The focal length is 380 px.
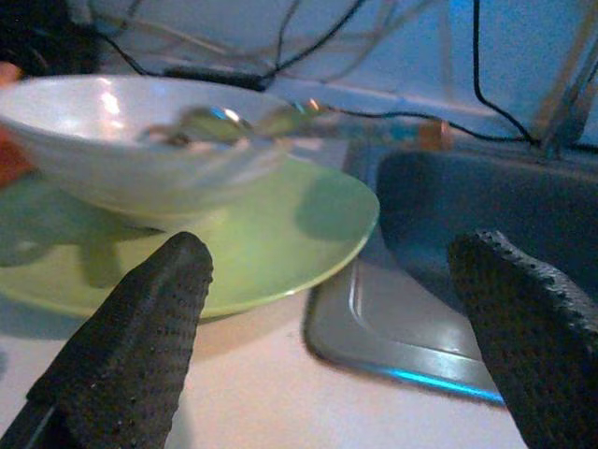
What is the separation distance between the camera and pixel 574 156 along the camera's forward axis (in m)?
0.516

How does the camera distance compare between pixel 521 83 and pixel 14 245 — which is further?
pixel 521 83

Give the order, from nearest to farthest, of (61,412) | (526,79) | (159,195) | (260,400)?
(61,412) < (260,400) < (159,195) < (526,79)

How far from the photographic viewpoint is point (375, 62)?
52.6cm

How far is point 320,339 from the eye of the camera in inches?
6.71

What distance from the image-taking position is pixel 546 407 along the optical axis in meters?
0.065

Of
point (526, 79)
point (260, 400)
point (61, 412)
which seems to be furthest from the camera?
point (526, 79)

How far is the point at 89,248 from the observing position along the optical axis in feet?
0.617

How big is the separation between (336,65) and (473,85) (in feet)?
0.625

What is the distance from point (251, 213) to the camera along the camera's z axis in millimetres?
252

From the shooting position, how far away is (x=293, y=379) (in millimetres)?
152

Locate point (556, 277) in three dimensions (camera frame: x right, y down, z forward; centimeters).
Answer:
(4.8, 1.0, 7.0)

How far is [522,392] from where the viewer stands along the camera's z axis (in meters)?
0.071

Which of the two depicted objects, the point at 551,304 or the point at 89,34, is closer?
the point at 551,304

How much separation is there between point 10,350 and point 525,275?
0.583ft

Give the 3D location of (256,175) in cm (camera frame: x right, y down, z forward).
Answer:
(-2.2, -2.4, 18.8)

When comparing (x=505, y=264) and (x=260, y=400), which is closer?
(x=505, y=264)

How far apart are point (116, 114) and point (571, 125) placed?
0.510m

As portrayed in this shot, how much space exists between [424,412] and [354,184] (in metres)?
0.175

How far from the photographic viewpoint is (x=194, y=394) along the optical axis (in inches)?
5.54

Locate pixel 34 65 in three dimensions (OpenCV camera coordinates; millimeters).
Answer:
(-341, -202, 480)

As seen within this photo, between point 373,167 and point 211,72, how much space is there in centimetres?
29.7

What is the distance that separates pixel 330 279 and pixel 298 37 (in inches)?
16.64
